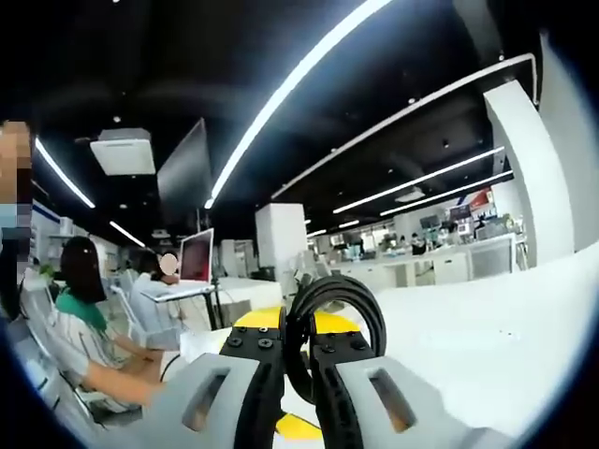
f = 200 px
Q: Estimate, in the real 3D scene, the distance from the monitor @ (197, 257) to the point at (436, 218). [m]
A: 5.59 metres
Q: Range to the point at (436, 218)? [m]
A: 4.45 metres
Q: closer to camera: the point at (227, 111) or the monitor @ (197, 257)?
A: The monitor @ (197, 257)
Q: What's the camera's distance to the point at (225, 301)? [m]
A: 1.81 metres
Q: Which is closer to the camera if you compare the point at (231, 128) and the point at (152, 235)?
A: The point at (231, 128)
